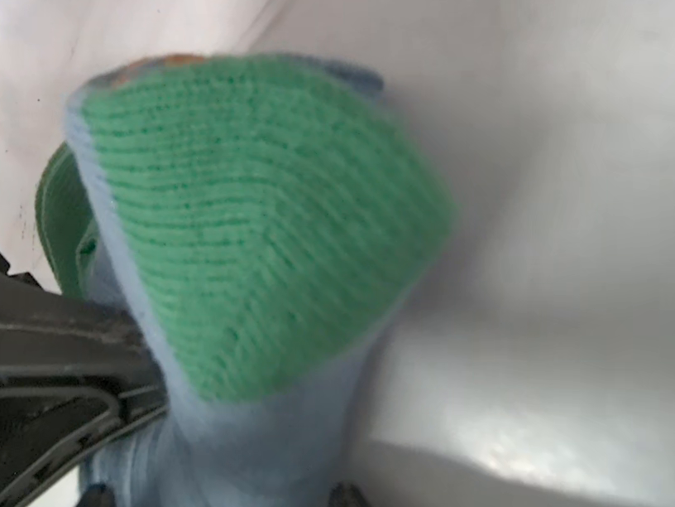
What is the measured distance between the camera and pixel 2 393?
94 mm

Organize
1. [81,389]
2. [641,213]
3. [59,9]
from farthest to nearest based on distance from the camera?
[59,9] > [81,389] > [641,213]

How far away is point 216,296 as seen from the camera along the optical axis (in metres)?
0.076

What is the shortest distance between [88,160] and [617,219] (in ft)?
0.233

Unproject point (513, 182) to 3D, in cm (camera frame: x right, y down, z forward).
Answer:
(2.2, -0.9, 7.8)

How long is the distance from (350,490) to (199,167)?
0.055 m

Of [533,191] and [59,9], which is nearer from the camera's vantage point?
[533,191]

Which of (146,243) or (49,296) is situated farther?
(49,296)

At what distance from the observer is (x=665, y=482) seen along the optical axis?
7.3 centimetres

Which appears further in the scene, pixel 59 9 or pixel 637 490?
pixel 59 9

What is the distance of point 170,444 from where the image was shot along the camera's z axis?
94 millimetres

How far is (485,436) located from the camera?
88 millimetres

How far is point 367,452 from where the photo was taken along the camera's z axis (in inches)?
4.12

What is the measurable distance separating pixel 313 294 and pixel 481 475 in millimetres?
37

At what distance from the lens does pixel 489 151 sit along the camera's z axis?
8.0 centimetres

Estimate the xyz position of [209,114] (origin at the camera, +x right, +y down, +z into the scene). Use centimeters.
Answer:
(-1.7, -1.8, 7.1)

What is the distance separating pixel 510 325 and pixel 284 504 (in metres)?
0.043

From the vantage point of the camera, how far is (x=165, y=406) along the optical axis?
0.107 metres

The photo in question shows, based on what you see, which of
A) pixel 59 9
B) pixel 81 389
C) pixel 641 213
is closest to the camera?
pixel 641 213

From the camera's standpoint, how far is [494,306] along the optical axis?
8.4cm

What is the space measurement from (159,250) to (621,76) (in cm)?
5.9

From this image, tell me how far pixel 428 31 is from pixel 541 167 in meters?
0.024

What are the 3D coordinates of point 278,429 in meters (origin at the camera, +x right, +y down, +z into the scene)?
(-0.010, 0.024, 0.084)
